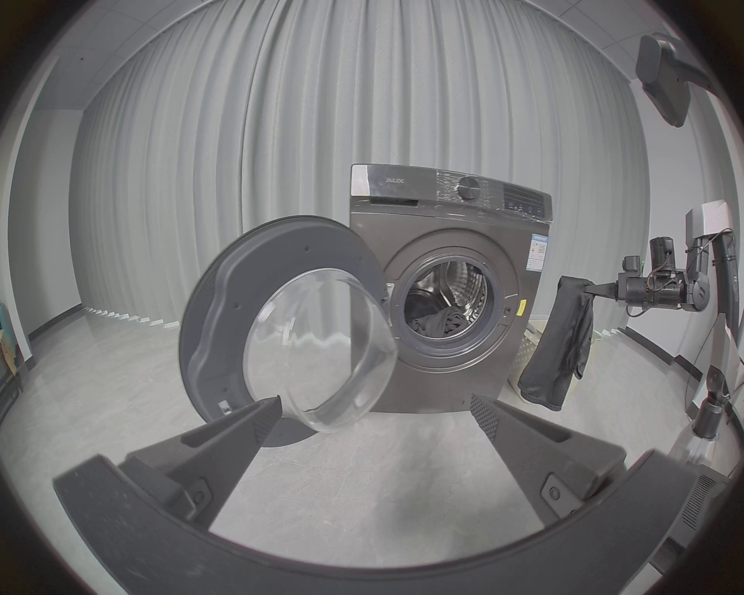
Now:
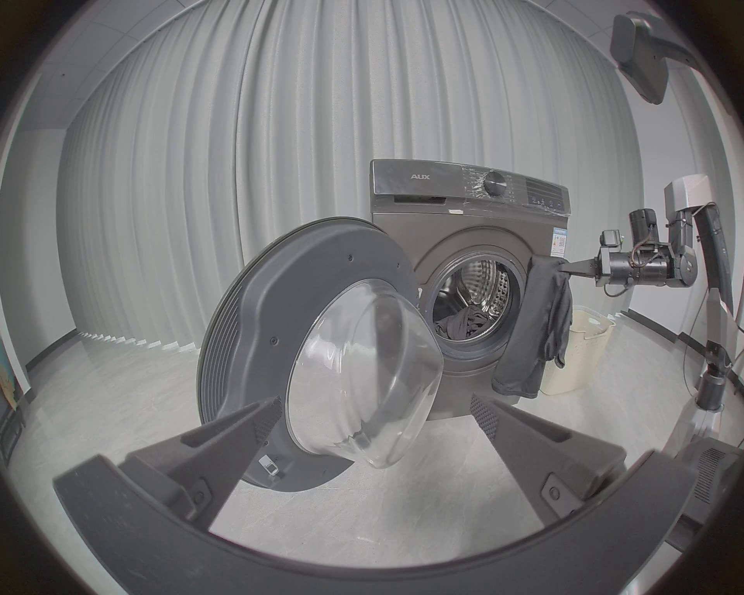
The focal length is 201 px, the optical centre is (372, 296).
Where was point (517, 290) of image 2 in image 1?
[491, 293]
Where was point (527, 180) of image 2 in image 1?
[505, 186]
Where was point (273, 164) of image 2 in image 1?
[277, 161]
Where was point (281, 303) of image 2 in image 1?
[244, 278]
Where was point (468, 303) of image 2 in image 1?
[451, 304]
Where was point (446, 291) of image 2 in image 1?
[430, 291]
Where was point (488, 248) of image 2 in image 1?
[460, 249]
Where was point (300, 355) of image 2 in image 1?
[258, 321]
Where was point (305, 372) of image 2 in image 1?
[261, 335]
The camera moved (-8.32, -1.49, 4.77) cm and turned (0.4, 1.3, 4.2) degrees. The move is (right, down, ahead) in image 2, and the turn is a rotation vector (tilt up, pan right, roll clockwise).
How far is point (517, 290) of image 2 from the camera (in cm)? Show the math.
Match in image 1: (491, 293)
Lens distortion: too large to triangulate
Depth ≈ 52.3 cm
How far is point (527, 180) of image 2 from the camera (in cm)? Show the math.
Match in image 1: (505, 186)
Lens distortion: too large to triangulate
Depth ≈ 40.7 cm
